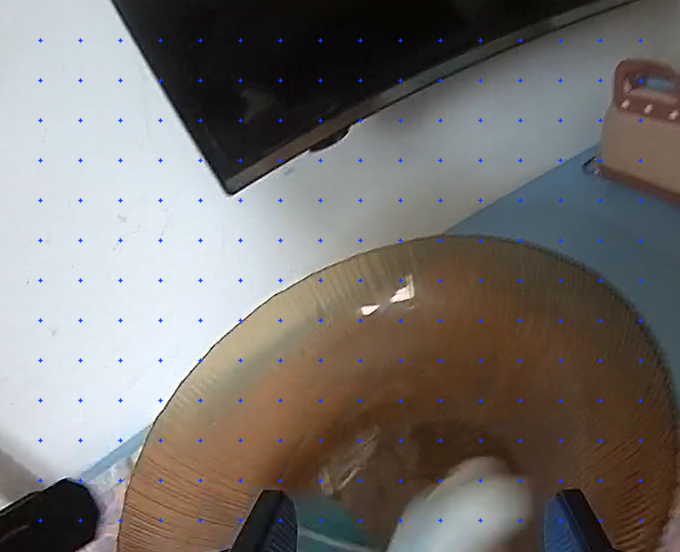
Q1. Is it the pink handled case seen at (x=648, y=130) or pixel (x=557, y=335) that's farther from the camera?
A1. pink handled case seen at (x=648, y=130)

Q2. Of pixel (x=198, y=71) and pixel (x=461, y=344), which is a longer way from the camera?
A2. pixel (x=461, y=344)

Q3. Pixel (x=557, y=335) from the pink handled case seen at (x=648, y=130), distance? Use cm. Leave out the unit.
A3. 20.8

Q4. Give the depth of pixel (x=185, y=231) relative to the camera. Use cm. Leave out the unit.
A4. 40.8

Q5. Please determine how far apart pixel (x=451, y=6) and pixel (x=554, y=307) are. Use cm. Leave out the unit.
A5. 17.5

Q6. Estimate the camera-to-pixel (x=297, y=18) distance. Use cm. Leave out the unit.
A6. 27.2

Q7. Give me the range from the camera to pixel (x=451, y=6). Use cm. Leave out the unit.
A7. 28.9

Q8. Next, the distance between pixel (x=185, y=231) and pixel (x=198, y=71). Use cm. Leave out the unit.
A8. 16.0

